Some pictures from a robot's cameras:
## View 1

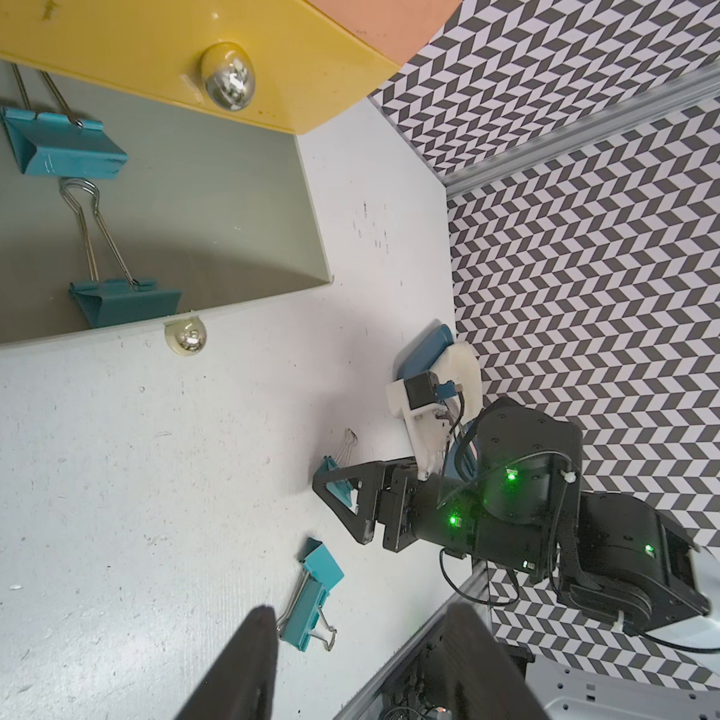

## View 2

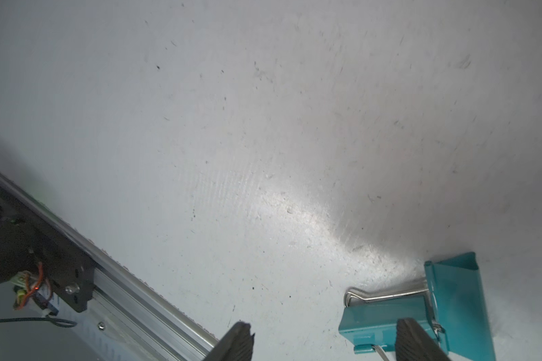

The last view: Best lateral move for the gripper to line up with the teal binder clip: right.
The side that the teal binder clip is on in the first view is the left.
